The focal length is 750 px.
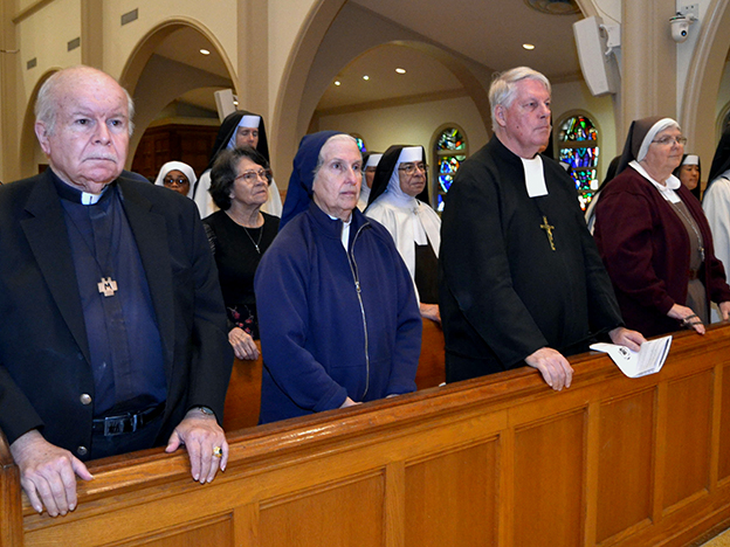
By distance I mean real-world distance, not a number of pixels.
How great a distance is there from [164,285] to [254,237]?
1740mm

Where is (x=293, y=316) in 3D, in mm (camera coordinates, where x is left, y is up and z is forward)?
(204, -121, 2135)

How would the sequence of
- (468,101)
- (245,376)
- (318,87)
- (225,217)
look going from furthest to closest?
(468,101)
(318,87)
(225,217)
(245,376)

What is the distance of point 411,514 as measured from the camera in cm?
192

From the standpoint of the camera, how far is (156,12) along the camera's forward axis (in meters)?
11.4

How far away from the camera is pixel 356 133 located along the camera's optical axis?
17.6 m

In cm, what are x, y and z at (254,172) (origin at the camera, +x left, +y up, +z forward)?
(49, 45, 335)

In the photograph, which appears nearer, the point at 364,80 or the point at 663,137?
the point at 663,137

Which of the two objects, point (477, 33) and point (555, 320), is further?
point (477, 33)

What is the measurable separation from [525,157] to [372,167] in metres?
2.94

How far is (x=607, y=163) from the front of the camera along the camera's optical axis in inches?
508

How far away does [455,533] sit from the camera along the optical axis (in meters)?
2.04

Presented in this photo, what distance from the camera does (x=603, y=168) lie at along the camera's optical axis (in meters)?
13.0

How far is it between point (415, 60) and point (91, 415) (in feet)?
43.0

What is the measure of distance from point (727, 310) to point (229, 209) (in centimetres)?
226

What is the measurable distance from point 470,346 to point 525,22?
29.4ft

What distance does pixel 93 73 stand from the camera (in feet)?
5.22

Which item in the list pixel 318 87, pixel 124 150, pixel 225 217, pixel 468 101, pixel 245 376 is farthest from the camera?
pixel 468 101

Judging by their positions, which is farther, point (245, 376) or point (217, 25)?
point (217, 25)

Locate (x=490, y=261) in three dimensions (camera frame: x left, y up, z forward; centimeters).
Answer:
(-40, 4, 238)

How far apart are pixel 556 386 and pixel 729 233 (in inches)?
91.7

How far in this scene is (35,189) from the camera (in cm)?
159

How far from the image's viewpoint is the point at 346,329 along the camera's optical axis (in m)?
2.21
